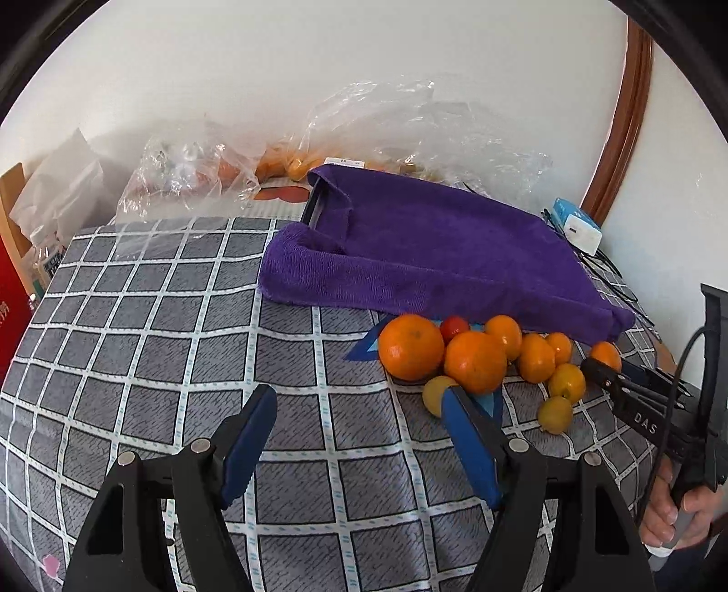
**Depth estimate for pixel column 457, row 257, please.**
26.8 centimetres.

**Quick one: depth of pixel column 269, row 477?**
11.4 centimetres.

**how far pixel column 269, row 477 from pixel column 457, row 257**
25.0 centimetres.

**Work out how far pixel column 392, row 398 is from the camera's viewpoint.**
15.4 centimetres.

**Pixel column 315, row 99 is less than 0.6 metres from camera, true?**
Yes.

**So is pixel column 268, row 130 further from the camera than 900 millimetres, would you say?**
No.

